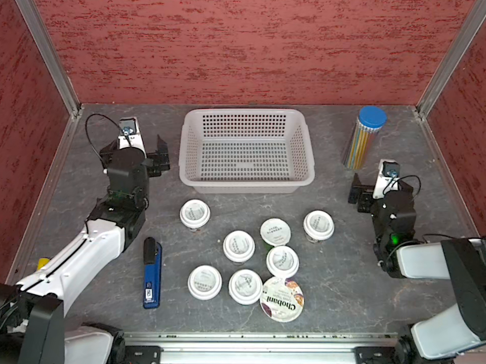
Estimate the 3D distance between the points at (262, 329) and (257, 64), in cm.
72.2
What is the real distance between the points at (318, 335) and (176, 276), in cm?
34.7
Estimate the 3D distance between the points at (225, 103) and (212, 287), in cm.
64.2
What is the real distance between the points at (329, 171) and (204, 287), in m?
0.50
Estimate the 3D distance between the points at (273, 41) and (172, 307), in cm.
75.6
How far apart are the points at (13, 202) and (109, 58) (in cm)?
48.9
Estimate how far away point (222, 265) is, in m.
0.90
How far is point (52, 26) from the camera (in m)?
1.03
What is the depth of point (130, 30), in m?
1.05
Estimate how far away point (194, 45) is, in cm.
108.3
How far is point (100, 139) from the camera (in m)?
1.15
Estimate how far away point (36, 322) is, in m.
0.42
